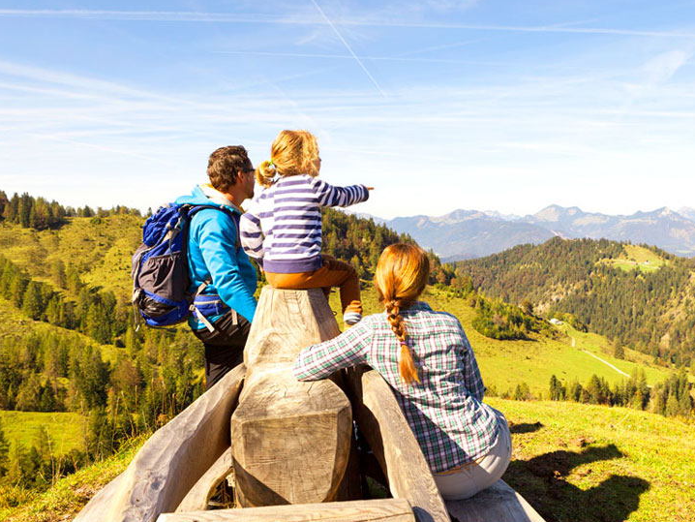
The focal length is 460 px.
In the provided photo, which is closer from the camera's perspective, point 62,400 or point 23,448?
point 23,448

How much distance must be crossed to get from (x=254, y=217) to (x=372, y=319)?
4.27 ft

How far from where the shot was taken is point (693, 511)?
4904 mm

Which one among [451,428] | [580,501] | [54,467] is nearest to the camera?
[451,428]

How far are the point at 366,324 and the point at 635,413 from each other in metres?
10.4

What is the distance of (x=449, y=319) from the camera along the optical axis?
9.94 ft

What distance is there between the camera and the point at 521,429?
7.48m

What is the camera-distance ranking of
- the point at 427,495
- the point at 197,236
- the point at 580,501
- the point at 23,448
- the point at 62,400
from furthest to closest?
1. the point at 62,400
2. the point at 23,448
3. the point at 580,501
4. the point at 197,236
5. the point at 427,495

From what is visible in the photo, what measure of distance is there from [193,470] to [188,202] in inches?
88.8

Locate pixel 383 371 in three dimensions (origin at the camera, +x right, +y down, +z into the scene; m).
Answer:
(0.23, 0.69, 2.90)

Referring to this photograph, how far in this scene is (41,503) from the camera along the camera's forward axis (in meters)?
5.05

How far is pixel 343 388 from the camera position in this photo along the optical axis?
334 cm

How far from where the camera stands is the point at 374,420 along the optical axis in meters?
2.71

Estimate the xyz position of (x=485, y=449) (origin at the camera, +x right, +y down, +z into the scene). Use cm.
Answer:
(88, 120, 295)

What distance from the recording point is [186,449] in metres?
2.03

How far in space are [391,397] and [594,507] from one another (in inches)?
151

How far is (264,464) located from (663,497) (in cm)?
524

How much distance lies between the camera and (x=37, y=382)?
76.0 meters

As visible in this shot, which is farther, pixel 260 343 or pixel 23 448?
pixel 23 448

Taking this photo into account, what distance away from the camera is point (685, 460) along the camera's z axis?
641 centimetres

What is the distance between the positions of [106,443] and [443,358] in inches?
234

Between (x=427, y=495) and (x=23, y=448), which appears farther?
(x=23, y=448)

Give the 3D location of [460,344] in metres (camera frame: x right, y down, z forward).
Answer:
(0.72, 0.53, 2.94)
